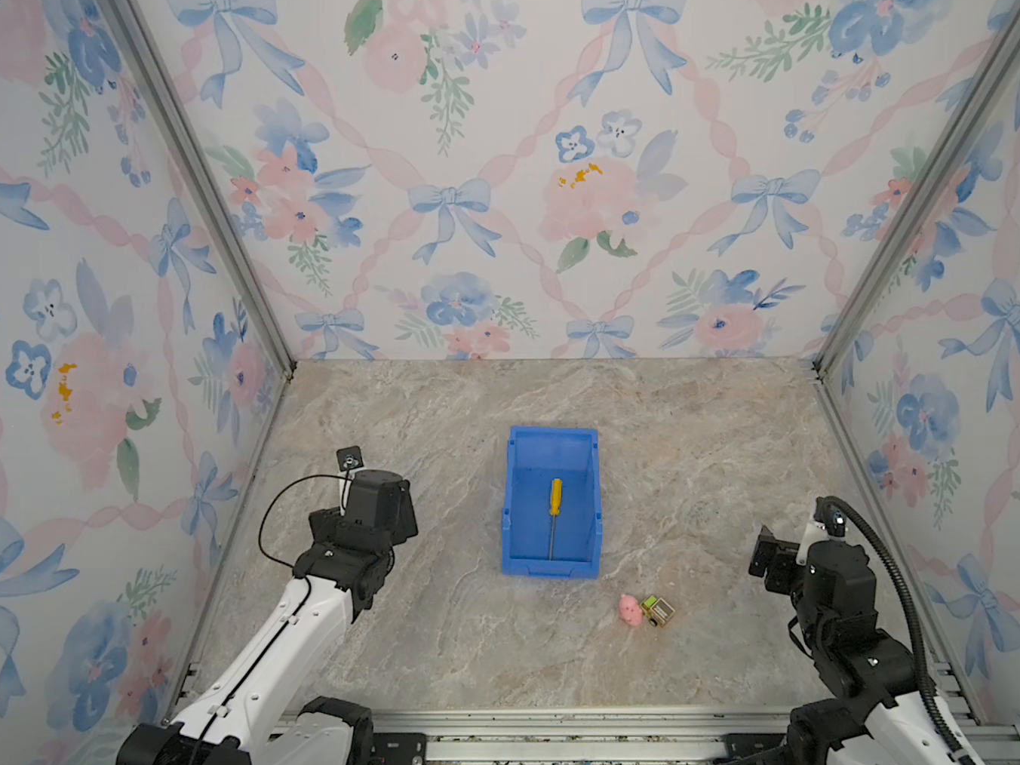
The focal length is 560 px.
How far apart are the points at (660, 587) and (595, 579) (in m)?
0.107
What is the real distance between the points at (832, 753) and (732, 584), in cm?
30.3
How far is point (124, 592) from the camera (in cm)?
75.8
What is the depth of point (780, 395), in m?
1.169
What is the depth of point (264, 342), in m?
1.176
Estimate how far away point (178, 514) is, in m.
0.885
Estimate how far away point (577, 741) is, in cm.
78.8
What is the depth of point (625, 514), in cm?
99.9
